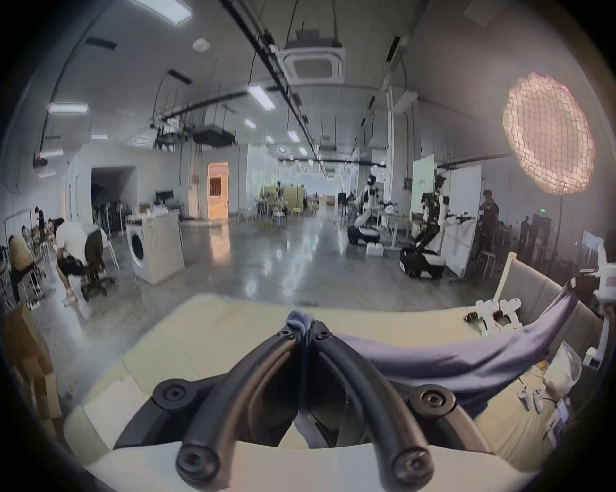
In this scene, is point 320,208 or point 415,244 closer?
point 415,244

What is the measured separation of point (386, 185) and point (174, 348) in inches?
255.27

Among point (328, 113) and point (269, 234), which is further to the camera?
point (328, 113)

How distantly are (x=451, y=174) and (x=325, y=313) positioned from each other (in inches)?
134.48

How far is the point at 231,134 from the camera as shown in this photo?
570.4cm

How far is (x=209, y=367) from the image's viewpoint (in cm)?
47.7

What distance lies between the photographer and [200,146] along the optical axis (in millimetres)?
5922

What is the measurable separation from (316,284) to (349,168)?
20.011 feet

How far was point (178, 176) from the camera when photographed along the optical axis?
18.906 ft

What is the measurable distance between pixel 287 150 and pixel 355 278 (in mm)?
6491

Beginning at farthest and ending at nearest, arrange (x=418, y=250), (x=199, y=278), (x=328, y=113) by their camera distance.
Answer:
(x=328, y=113) > (x=418, y=250) > (x=199, y=278)

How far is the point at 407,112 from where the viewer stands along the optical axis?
4.39 meters

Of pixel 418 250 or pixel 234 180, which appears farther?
pixel 234 180

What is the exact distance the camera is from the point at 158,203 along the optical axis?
5.16 metres

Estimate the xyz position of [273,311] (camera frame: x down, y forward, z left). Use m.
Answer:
(0.321, 0.856, 0.174)

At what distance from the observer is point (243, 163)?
19.953ft

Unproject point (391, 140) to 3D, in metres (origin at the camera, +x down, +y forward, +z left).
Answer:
(-3.490, 4.884, -2.713)

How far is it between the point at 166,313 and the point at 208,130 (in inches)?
238.43

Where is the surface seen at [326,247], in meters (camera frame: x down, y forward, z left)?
(0.009, 3.713, -0.367)

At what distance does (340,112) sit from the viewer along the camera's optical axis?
615.3cm

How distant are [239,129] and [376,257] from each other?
7007 mm

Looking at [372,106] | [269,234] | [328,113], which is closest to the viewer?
[269,234]

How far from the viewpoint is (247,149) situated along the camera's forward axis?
19.319ft
